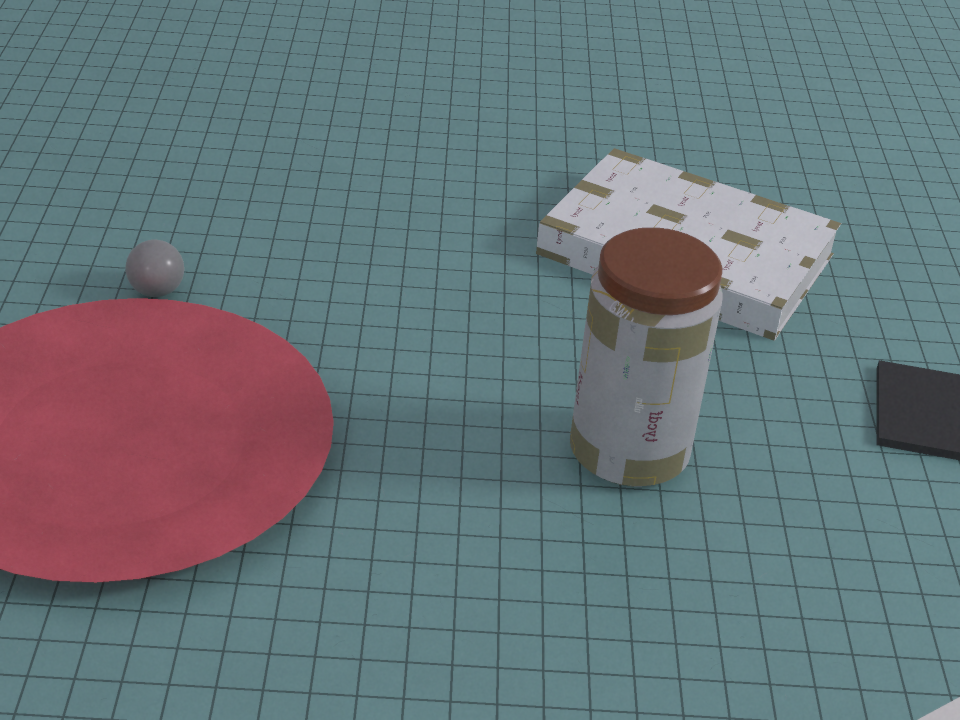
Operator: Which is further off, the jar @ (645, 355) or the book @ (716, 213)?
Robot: book
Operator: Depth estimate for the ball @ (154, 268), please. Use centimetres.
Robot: 101.8
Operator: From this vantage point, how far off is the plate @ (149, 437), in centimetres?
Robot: 92.6
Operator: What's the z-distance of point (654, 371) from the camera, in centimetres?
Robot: 86.1
